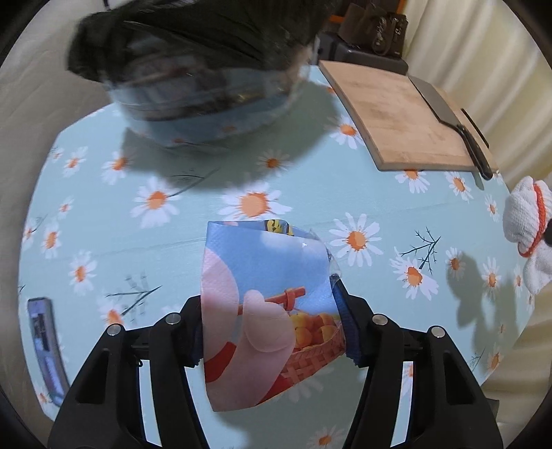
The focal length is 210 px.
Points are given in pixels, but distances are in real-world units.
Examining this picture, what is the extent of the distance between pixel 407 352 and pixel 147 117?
0.235m

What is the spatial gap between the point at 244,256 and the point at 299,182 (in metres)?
0.139

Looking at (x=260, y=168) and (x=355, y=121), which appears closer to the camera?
(x=260, y=168)

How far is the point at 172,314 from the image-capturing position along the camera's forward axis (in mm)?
76

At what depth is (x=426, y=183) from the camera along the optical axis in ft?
0.734

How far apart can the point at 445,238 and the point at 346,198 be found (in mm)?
140

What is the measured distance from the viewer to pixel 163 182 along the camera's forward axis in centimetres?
20.6

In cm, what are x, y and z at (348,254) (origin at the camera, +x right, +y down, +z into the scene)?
(6.7, 2.7, 18.6)

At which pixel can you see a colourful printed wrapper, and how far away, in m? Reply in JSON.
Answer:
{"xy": [266, 311], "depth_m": 0.089}

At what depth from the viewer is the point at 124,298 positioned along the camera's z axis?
15.8 centimetres

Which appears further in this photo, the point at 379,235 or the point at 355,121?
the point at 355,121

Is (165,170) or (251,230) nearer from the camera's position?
(251,230)

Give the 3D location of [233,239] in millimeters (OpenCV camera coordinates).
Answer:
(-18, 6, 90)

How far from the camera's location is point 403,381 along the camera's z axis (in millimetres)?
138

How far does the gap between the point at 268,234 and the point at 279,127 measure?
18.8 cm

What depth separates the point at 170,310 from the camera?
0.523 ft

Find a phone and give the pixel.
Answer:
[47, 345]

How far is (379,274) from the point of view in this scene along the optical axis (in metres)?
0.180

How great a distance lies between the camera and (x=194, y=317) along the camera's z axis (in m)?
0.079
